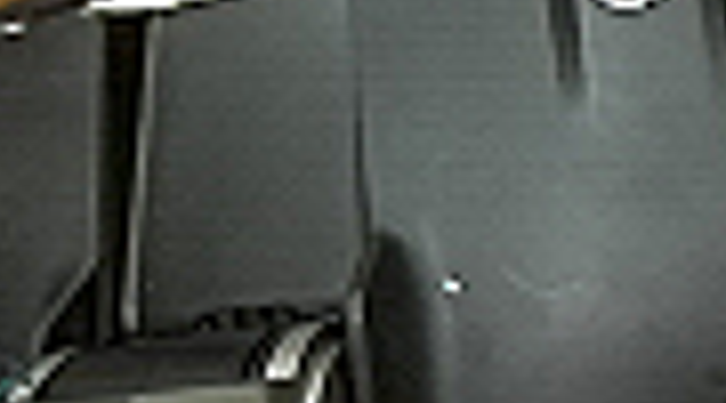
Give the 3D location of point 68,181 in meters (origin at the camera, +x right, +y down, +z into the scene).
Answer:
(-0.205, -0.015, 0.545)

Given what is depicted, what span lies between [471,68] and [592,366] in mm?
187

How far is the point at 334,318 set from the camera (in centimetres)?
39.7

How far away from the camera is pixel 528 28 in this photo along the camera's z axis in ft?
1.40

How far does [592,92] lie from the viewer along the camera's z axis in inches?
16.09

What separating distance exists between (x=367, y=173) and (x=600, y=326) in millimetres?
165

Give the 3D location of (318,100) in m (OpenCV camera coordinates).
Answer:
(-0.029, -0.070, 0.505)

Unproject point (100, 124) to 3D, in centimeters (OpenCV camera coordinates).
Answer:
(-18.4, -5.5, 54.4)

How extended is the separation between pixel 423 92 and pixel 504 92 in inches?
1.99

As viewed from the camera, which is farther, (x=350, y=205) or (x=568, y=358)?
(x=350, y=205)

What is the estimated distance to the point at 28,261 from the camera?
54.7cm

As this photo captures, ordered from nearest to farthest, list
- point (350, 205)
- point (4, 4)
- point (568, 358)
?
point (568, 358), point (350, 205), point (4, 4)

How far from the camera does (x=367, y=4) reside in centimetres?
47.0

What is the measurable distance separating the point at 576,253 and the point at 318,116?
20.1cm

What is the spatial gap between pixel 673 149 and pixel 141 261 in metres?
0.37

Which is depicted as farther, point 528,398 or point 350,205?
point 350,205

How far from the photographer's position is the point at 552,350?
0.40 metres

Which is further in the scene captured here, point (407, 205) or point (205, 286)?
point (205, 286)

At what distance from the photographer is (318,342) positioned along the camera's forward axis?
1.230ft

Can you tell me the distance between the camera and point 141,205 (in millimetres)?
547

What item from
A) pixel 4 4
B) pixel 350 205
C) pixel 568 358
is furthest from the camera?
pixel 4 4

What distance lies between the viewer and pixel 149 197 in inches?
21.58

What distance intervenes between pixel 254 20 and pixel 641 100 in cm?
28.7
